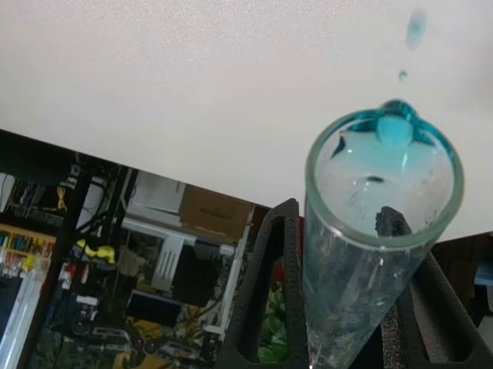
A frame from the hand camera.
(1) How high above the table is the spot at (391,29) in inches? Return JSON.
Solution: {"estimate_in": 0.0}
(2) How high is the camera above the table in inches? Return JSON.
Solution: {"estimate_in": 4.3}
